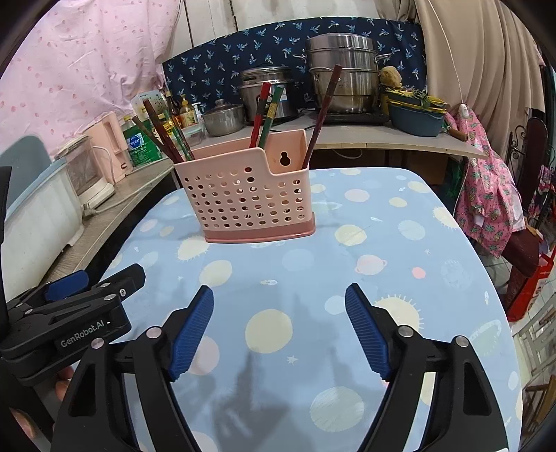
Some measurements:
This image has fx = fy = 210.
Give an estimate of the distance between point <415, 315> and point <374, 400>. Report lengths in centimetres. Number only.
10.4

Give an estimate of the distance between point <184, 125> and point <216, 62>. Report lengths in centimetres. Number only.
40.0

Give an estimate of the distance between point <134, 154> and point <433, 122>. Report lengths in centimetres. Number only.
107.1

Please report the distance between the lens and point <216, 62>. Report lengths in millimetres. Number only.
845

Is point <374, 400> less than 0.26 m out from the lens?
Yes

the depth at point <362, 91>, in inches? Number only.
23.7

